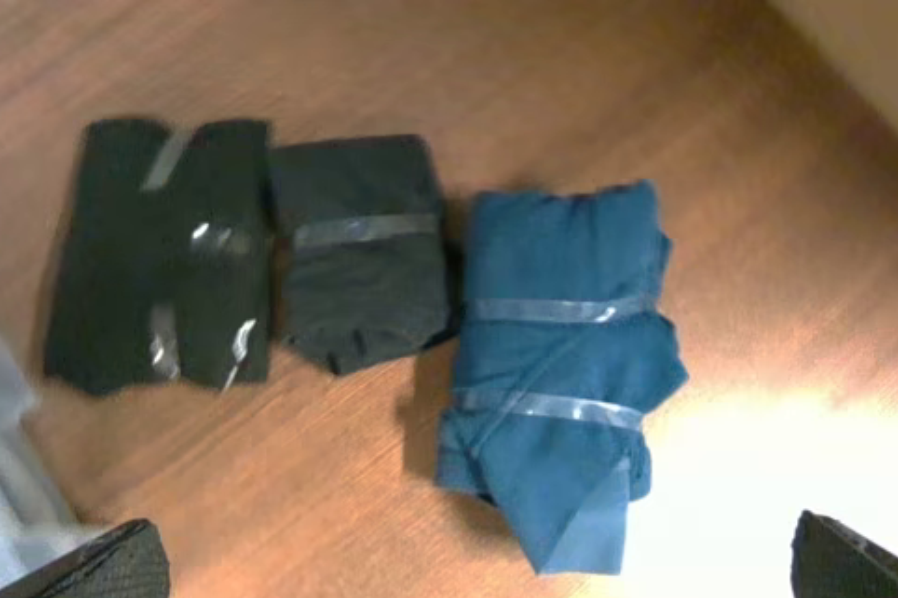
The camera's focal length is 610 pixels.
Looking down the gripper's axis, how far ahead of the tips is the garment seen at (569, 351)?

24.9 cm

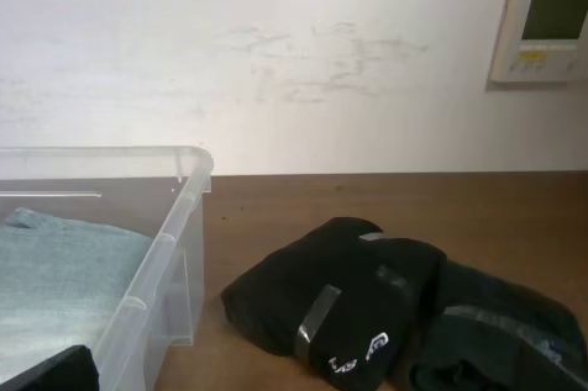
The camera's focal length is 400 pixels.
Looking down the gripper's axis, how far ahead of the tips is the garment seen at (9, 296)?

16.1 cm

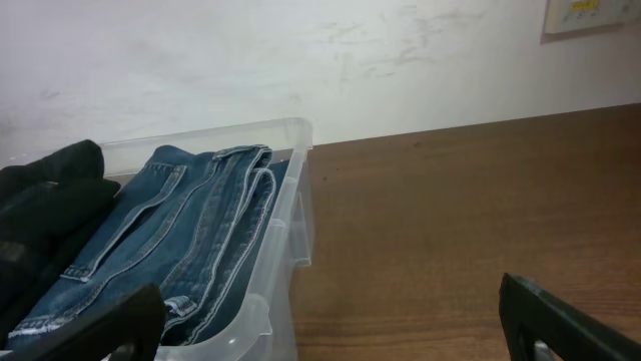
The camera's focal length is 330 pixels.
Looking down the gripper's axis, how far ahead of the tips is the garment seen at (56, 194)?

18.2 cm

